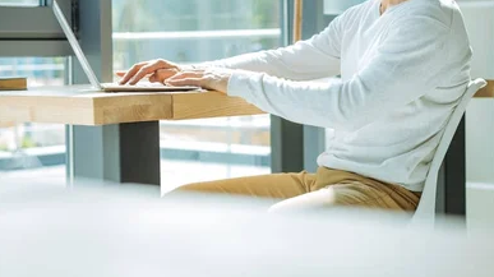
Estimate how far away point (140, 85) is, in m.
1.86
